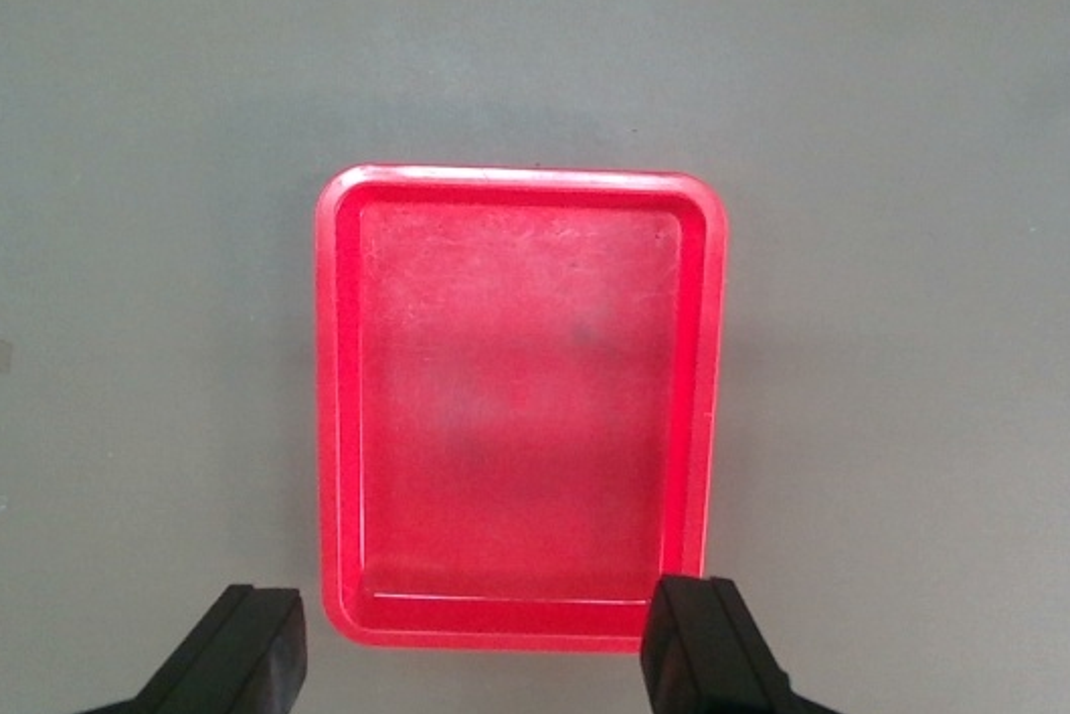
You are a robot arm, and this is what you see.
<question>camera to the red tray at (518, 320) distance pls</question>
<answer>Looks like 53.8 centimeters.</answer>
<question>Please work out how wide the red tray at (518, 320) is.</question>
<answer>It's about 26.5 centimeters across.</answer>
